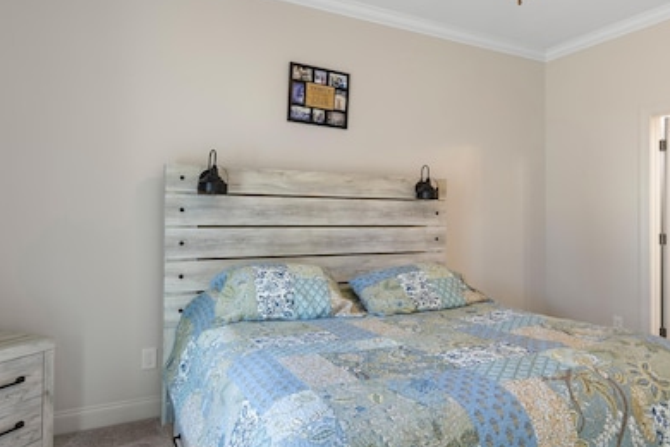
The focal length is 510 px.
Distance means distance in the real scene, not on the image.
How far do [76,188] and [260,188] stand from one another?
37.0 inches

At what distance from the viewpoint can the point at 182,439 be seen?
7.97ft

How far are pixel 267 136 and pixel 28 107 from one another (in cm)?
122

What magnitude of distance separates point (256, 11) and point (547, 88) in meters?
2.54

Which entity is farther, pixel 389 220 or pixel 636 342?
pixel 389 220

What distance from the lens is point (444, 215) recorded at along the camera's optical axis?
11.7ft

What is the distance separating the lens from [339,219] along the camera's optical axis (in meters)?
3.23

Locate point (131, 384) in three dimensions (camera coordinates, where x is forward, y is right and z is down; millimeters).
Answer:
(2905, -1112, 892)

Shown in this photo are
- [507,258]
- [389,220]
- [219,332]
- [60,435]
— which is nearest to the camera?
[219,332]

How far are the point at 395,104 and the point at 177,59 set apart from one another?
1459mm

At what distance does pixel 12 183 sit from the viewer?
105 inches

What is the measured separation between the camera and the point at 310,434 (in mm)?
1215

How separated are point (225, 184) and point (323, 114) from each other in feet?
2.87

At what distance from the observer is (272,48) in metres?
3.23

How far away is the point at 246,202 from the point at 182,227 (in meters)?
0.38

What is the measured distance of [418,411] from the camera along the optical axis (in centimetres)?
132

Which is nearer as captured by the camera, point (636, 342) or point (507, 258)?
point (636, 342)

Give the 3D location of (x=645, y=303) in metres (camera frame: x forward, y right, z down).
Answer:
(3.47, 2.26, 0.58)

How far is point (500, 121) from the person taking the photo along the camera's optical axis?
13.2 ft

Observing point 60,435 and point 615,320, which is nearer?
point 60,435

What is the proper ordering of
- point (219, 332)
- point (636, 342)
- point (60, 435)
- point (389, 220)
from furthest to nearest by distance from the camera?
1. point (389, 220)
2. point (60, 435)
3. point (219, 332)
4. point (636, 342)

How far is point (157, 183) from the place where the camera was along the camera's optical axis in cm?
295

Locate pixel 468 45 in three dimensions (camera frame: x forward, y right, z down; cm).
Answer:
(388, 105, -138)
